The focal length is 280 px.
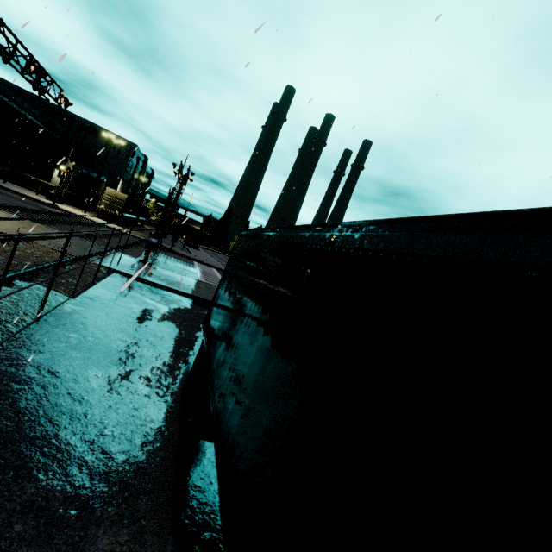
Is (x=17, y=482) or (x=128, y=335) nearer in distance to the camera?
(x=17, y=482)

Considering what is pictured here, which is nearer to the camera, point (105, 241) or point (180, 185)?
point (105, 241)

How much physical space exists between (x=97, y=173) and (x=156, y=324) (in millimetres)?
54806

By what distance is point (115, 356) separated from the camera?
6465mm

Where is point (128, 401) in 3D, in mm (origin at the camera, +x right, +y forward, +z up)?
(-2801, 5258, -2391)

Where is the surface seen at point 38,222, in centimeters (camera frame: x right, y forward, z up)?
(-1422, 1652, 317)

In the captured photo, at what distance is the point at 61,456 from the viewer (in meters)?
3.63

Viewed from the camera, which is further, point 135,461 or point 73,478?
point 135,461

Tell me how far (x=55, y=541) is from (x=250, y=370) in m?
2.56

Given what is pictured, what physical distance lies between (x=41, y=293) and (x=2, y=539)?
6.15 meters

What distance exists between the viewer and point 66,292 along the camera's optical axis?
8.04 m

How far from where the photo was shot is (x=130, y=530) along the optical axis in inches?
125

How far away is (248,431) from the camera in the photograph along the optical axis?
8.63 ft

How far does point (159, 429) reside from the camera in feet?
16.0

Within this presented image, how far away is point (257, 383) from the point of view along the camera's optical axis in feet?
9.37

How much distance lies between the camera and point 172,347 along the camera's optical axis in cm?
831

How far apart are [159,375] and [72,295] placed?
12.6ft

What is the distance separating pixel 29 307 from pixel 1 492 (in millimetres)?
4713

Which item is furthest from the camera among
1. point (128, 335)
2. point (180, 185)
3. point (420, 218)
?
point (180, 185)

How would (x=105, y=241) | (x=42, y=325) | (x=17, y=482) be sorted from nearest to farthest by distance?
(x=17, y=482), (x=42, y=325), (x=105, y=241)

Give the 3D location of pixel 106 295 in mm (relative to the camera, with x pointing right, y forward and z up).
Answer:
(-5786, 9422, -662)

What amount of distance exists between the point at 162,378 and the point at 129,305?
13.6 feet

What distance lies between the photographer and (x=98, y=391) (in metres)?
5.13
